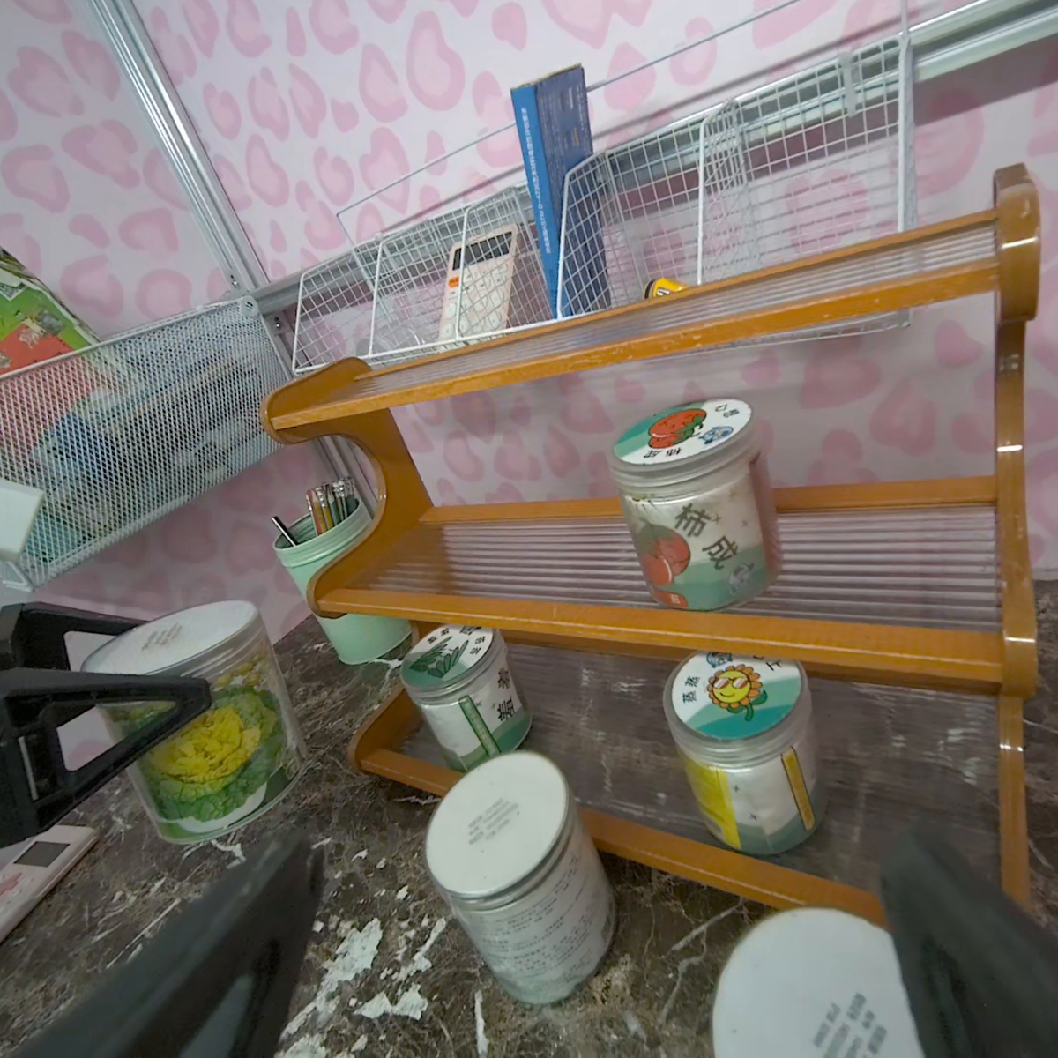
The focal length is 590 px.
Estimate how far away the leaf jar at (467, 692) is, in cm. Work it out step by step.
True size ≈ 7.4 cm
Edge pixels: (421, 714), (511, 672)
Size in pixels = √((511 - 421)² + (714 - 672)²) = 99 px
Distance = focal length × true size / size in pixels = 590 × 7.4 / 99 = 44.1 cm
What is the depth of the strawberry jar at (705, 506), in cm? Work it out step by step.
True size ≈ 7.8 cm
Edge pixels: (626, 526), (771, 490)
Size in pixels = √((771 - 626)² + (526 - 490)²) = 149 px
Distance = focal length × true size / size in pixels = 590 × 7.8 / 149 = 30.9 cm
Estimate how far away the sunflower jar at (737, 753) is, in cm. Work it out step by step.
True size ≈ 7.4 cm
Edge pixels: (682, 758), (814, 747)
Size in pixels = √((814 - 682)² + (758 - 747)²) = 132 px
Distance = focal length × true size / size in pixels = 590 × 7.4 / 132 = 33.1 cm
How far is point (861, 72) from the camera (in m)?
0.39
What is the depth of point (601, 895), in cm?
35.2
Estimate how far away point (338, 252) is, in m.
0.74
